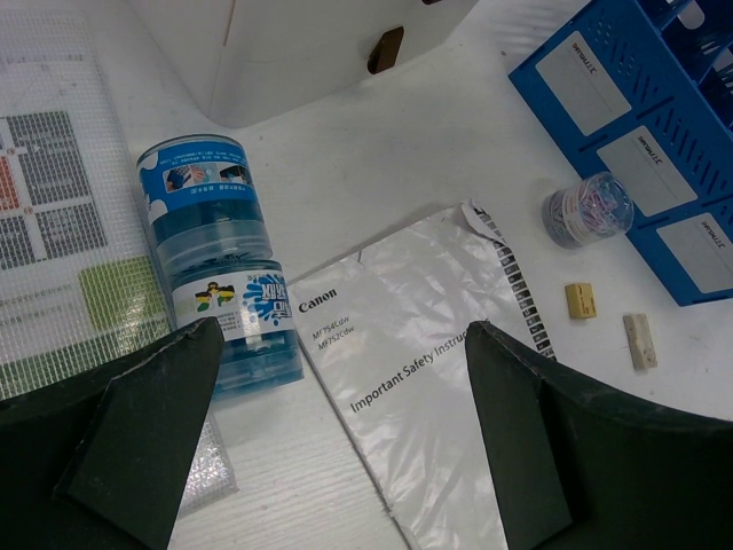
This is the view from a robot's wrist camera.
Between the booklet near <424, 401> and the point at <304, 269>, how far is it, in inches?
~5.2 in
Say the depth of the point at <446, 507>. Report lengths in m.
~0.320 m
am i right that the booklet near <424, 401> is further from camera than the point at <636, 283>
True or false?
False
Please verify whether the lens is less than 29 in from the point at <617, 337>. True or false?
True
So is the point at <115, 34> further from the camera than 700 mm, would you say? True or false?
False
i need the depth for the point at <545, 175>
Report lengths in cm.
~45.4 cm
